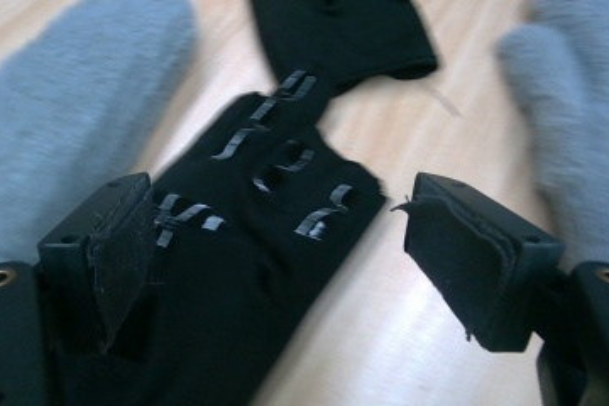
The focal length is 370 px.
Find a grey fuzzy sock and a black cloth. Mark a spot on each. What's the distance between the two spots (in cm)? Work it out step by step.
Grey fuzzy sock: at (44, 132), depth ≈ 15.8 cm
Black cloth: at (352, 39), depth ≈ 20.4 cm
Offset in the image plane ≈ 15.7 cm
Depth offset = 20.4 − 15.8 = 4.6 cm
Straight-line distance = √(offset in the image plane² + depth offset²) = √(15.7² + 4.6²) = 16.4 cm
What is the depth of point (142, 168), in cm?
18.9
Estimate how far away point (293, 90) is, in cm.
18.2
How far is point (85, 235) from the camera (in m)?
0.07
